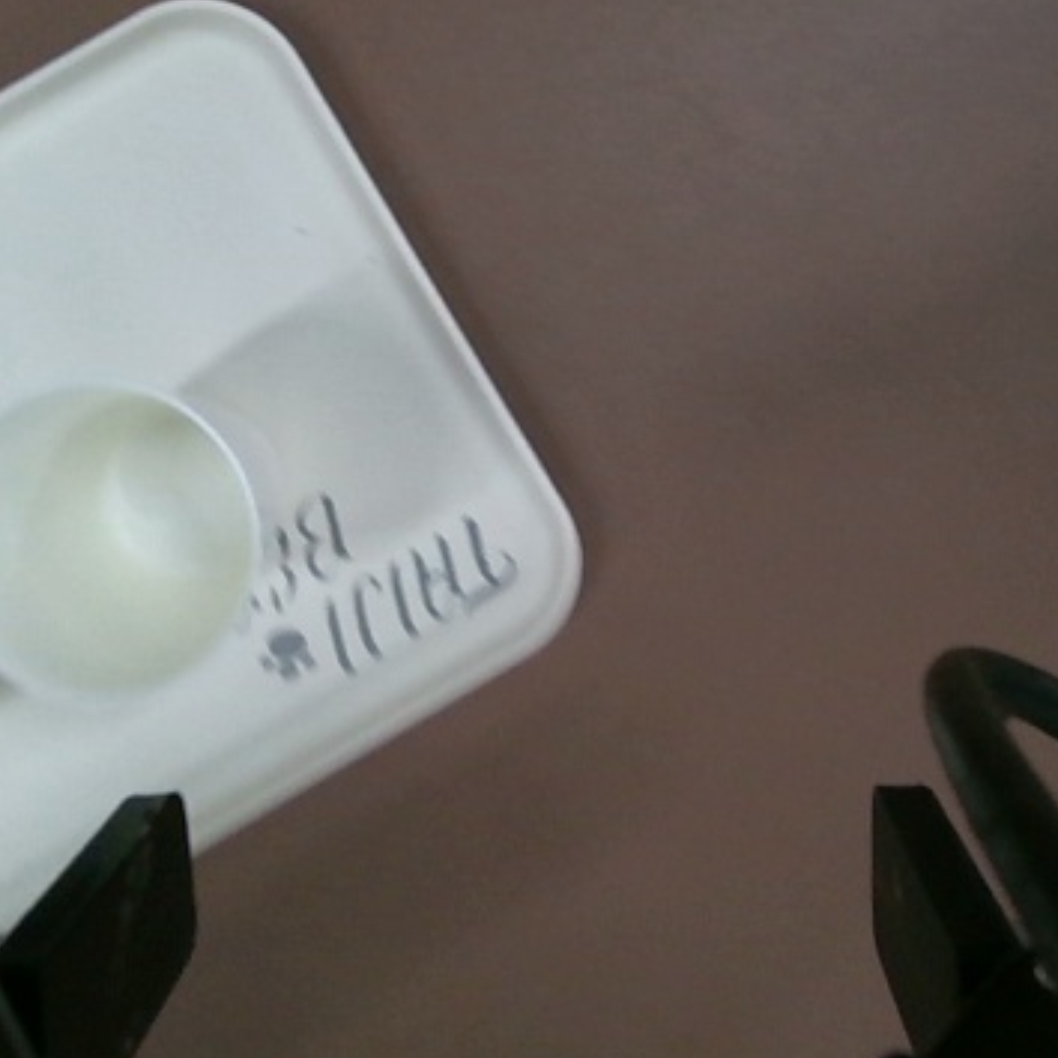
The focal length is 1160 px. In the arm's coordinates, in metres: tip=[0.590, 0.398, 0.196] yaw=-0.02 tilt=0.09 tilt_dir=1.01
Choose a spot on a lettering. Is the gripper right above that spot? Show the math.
Lettering: at (390, 572)
Spot straight below the gripper: (536, 551)
Offset right in the picture ≈ -0.045 m
Offset up in the picture ≈ -0.006 m
Picture right, in the arm's axes = (cos(yaw), sin(yaw)) = (cos(-0.02), sin(-0.02)) = (1.000, -0.020)
Picture up, in the arm's axes = (-sin(yaw), cos(yaw)) = (0.020, 1.000)
Move = offset right × picture right + offset up × picture up = -0.045 × (1.000, -0.020) + (-0.006) × (0.020, 1.000) = (-0.045, -0.005) m
New position = tip + move = (0.590, 0.398) + (-0.045, -0.005) = (0.545, 0.393) m
Length of the move = √((-0.045)² + (-0.005)²) = 0.045 m
Lined up (within 0.02 m)? 0.045 ≥ 0.02, so no
